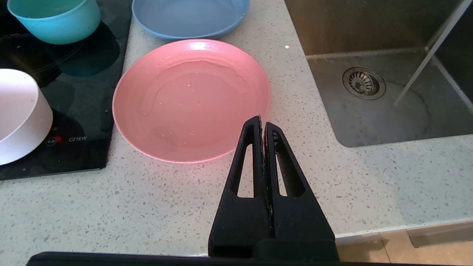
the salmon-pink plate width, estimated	19.3 centimetres.
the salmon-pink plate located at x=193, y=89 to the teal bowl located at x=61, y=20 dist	23.1 centimetres.
